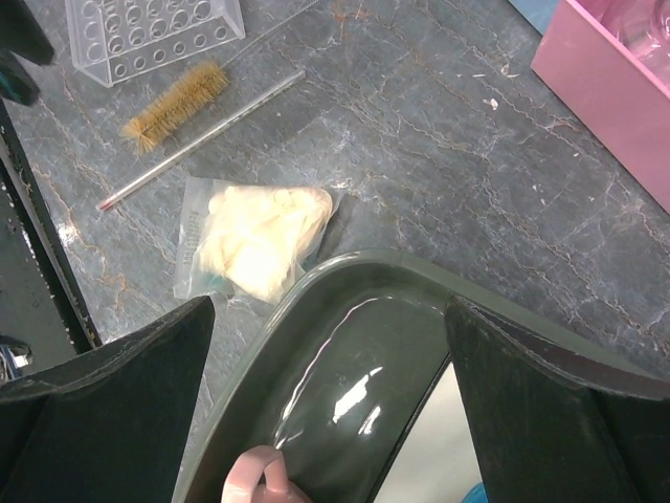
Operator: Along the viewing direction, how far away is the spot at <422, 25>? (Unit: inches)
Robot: 11.6 inches
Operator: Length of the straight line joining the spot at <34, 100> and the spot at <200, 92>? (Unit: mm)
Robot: 120 millimetres
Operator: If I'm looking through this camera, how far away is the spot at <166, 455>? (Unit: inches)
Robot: 4.3 inches
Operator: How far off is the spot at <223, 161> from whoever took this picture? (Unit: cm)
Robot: 32.1 centimetres
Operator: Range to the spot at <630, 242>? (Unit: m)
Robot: 0.253 metres
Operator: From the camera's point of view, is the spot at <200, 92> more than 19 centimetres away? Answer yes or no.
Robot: yes
